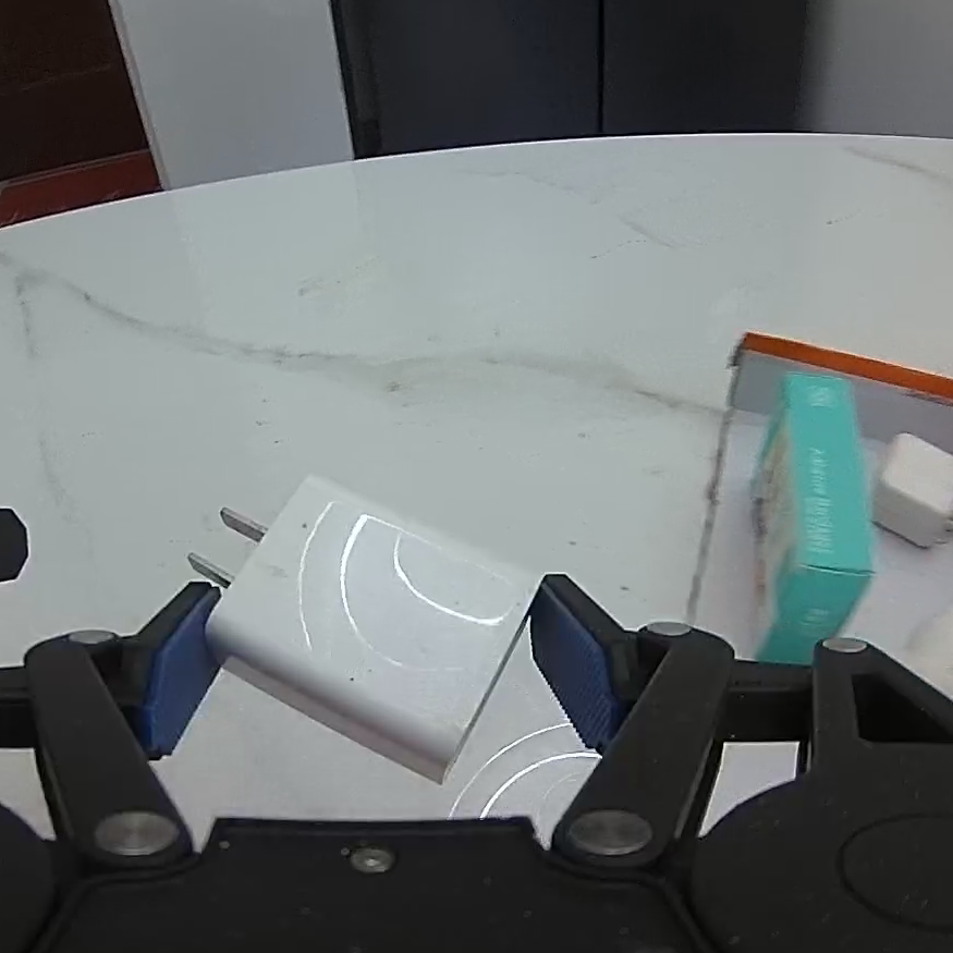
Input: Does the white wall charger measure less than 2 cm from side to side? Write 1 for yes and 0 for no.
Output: 0
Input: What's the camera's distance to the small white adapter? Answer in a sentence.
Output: It's about 30.5 cm away.
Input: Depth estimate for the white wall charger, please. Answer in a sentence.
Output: The white wall charger sits about 12.3 cm away.
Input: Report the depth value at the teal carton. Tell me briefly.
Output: Approximately 26.0 cm.
